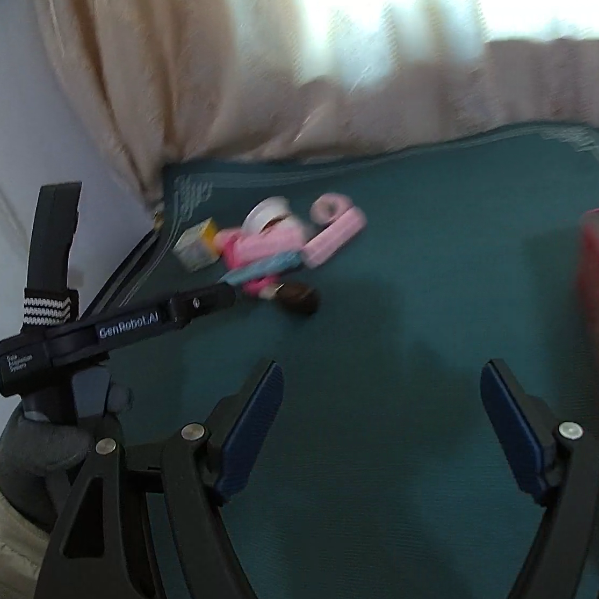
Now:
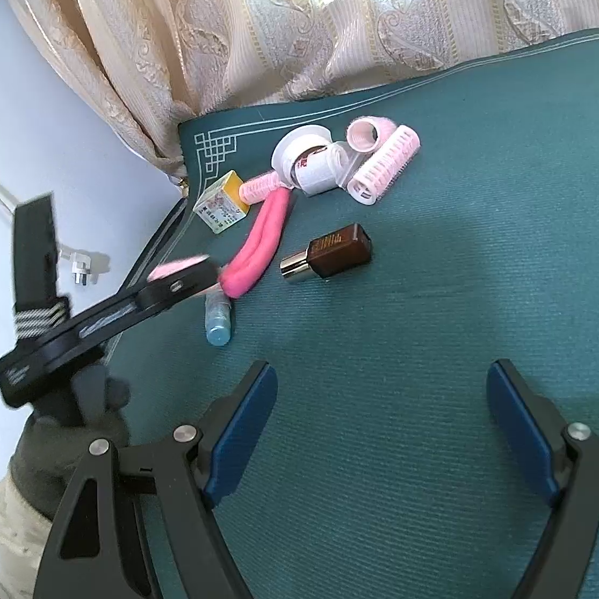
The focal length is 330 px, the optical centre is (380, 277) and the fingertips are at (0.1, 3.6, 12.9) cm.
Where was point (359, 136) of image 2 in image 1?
[319, 211]
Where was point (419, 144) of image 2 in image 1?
[366, 221]
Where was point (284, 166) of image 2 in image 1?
[256, 229]
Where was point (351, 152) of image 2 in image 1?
[309, 225]
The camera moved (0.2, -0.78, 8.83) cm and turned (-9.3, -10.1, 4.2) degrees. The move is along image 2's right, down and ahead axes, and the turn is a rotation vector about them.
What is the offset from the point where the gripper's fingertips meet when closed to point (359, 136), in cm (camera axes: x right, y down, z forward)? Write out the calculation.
Same point in image 1: (319, 211)
Lens distortion: too large to triangulate
Depth ~ 23.7 cm
Right of the camera ~ -1.7 cm
Down from the camera ~ -10.9 cm
Offset = (right, down, depth) - fingertips = (-1.7, -10.9, 23.7) - (0.1, 3.6, 12.9) = (-1.8, -14.5, 10.8) cm
Would the fingertips close on that exact spot? no
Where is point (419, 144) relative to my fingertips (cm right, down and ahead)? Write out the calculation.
Same point in image 1: (366, 221)
Lens distortion: too large to triangulate
Depth ~ 24.8 cm
Right of the camera ~ 3.1 cm
Down from the camera ~ -10.7 cm
Offset = (right, down, depth) - fingertips = (3.1, -10.7, 24.8) - (0.1, 3.6, 12.9) = (3.0, -14.3, 11.9) cm
Would the fingertips close on that exact spot? no
